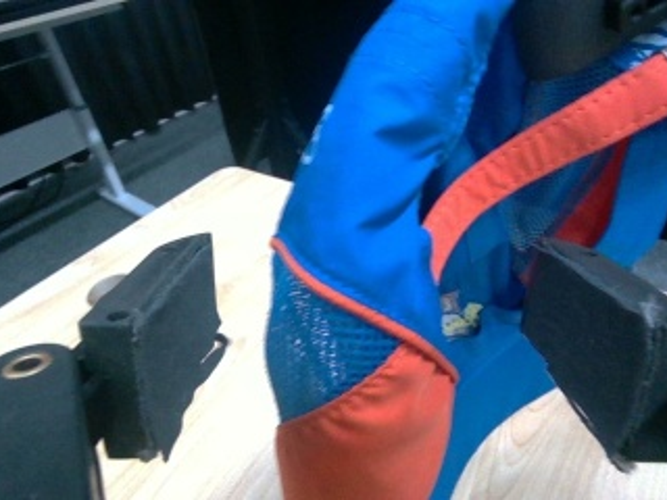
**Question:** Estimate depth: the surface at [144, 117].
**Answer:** 89 inches

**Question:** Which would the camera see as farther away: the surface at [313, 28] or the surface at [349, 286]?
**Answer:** the surface at [313, 28]

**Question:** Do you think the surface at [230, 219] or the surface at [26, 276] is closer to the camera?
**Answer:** the surface at [230, 219]

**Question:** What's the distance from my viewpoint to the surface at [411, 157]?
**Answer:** 3 inches

